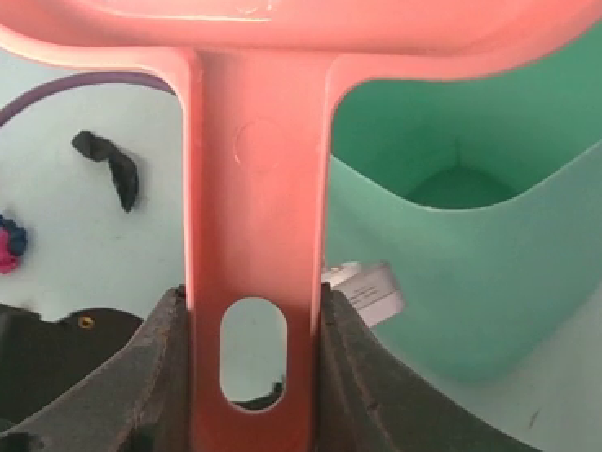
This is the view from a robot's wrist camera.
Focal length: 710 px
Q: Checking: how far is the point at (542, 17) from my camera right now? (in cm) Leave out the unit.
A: 13.3
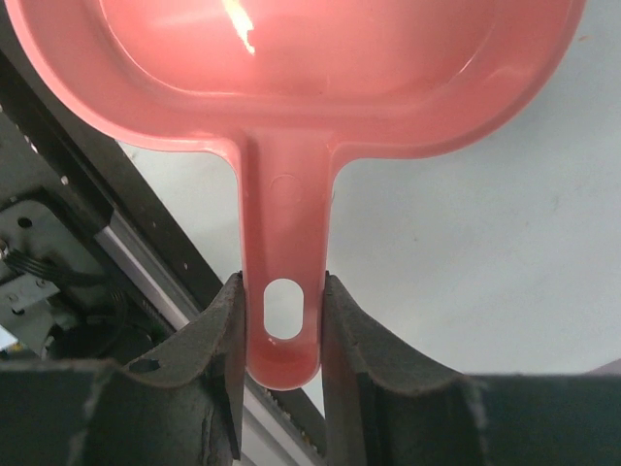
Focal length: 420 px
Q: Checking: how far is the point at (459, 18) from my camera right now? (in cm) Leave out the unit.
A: 12.5
